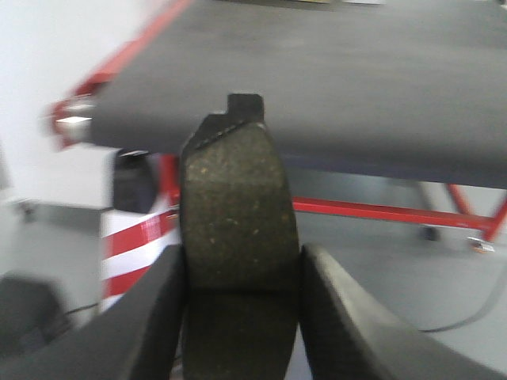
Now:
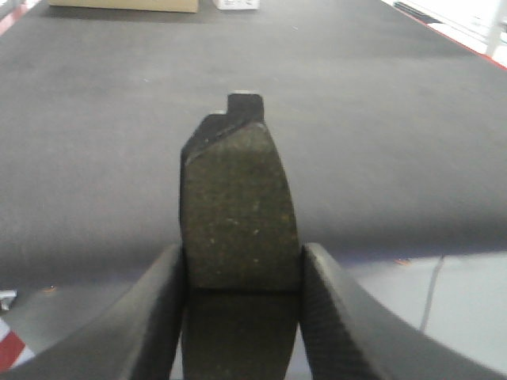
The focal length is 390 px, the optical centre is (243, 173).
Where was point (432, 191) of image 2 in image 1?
out of view
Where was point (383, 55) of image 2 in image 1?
[496, 47]
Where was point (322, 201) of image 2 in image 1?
[427, 135]
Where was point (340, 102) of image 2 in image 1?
[450, 77]
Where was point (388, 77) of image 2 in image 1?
[498, 64]
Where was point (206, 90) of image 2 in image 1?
[335, 57]
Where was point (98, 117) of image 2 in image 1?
[255, 66]
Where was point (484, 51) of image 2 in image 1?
out of view
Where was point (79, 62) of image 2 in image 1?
[237, 30]
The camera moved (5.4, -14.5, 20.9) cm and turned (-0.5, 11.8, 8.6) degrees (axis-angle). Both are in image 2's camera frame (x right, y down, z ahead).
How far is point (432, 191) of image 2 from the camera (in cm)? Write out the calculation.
Match in image 1: out of view, so can't triangulate
Estimated depth ~ 54.9 cm
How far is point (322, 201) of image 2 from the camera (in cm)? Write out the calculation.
Match in image 1: (427, 135)
Lens distortion: small
With the camera's turn undone = (427, 135) rotated by (0.5, -11.8, -8.6) degrees = (329, 115)
Disparity in y = 115 - 201 = -86 px
Pixels from centre = 115 - 173 = -58 px
Depth = (focal length * move down - pixels from centre * move ahead) / disparity = (390 * (-14.5) - (-58) * 20.9) / (-86) = (-5655 - (-1212.2)) / (-86) = -4442.8 / (-86) = 51.7 cm
